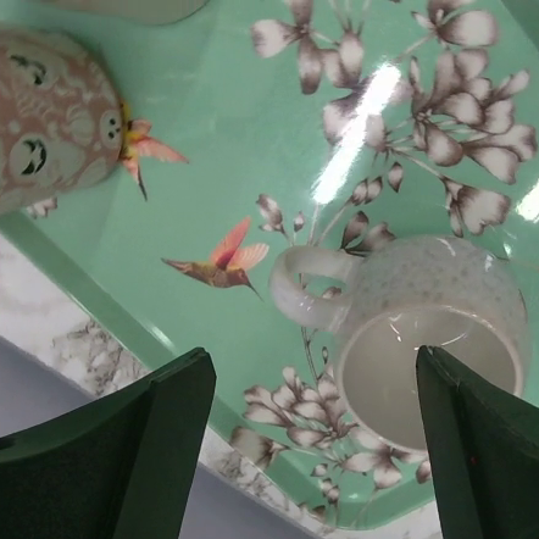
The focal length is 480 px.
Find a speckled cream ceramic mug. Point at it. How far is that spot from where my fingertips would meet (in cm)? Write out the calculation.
Where the fingertips would meet: pixel (314, 358), depth ~ 14.9 cm
Speckled cream ceramic mug: pixel (439, 292), depth ~ 18.9 cm
Ahead = object depth - fingertip depth = 18.9 - 14.9 = 4.0 cm
Right of the fingertips ~ 4.8 cm
Down from the fingertips ~ -2.1 cm
Straight-line distance = sqrt(ahead**2 + right**2 + down**2) = sqrt(4.0**2 + 4.8**2 + (-2.1)**2) = 6.6 cm
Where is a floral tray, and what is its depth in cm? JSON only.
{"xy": [350, 124], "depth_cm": 24.8}
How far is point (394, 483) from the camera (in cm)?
34.4
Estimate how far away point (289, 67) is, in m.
0.242
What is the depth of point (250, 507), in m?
0.411
